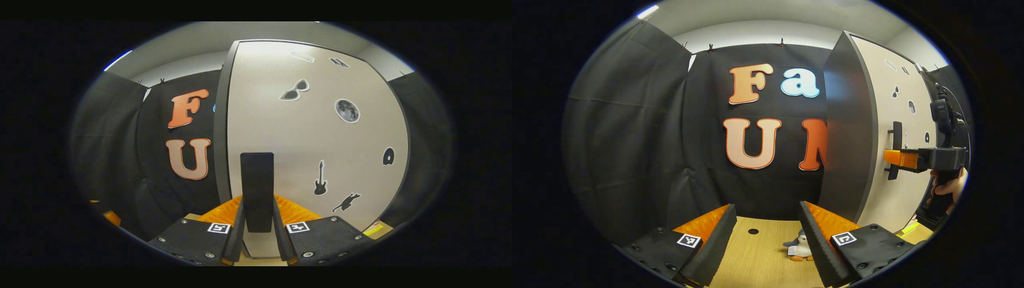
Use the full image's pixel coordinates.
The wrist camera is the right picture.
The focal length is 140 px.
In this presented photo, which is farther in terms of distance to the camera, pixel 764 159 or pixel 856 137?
pixel 764 159

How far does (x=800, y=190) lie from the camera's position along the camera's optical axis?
29.23 inches

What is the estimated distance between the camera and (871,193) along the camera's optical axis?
246mm

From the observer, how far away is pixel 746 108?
2.570 ft

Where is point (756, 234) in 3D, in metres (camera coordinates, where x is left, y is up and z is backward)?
(0.059, -0.552, -0.584)

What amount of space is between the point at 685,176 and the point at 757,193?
45.5 centimetres

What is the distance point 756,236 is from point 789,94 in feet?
3.045

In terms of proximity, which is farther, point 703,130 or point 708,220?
point 703,130

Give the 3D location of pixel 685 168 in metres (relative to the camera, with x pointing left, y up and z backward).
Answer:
(0.513, -0.178, -0.744)

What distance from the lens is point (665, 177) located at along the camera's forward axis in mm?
589

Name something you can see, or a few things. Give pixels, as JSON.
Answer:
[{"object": "toy penguin", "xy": [801, 246]}, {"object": "tabletop", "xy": [757, 261]}]

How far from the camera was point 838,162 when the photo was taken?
0.454 metres

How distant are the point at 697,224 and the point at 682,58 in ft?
3.960

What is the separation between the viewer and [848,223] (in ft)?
0.280

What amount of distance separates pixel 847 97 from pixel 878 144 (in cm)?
21.6

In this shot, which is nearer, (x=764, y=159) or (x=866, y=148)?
(x=866, y=148)

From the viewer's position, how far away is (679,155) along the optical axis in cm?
71.5

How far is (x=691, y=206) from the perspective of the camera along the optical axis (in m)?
0.700
